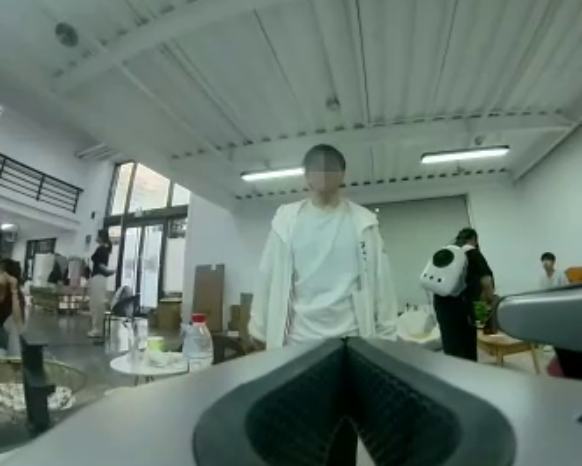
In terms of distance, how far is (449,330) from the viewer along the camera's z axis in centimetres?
170.3

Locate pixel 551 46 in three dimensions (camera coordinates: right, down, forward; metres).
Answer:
(2.213, -1.664, 1.287)

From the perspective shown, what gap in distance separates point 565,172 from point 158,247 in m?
7.085

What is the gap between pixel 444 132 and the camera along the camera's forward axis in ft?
8.536

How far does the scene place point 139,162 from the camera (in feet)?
10.594

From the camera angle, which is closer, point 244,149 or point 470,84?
point 470,84

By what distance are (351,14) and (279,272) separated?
1.813 m

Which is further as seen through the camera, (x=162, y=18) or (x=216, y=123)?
(x=216, y=123)

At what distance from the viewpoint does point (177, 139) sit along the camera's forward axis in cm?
319.9

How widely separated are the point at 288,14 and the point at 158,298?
5.149 m

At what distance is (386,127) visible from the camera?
280.8cm

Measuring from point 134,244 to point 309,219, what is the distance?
17.196 ft

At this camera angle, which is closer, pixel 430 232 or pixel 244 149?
pixel 244 149

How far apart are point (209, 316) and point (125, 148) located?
3.244 m

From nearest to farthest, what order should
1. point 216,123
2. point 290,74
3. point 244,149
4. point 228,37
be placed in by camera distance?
point 228,37
point 290,74
point 216,123
point 244,149

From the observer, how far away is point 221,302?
4.899m

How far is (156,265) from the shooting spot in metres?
5.047

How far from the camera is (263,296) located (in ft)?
3.674

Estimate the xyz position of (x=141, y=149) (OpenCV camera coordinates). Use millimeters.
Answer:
(-1902, -1002, 3111)

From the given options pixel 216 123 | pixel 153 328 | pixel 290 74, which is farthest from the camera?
pixel 153 328

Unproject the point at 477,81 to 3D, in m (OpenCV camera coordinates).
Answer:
(1.783, -1.507, 1.936)

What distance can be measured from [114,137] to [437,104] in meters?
3.611

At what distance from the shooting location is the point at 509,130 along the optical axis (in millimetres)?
2350
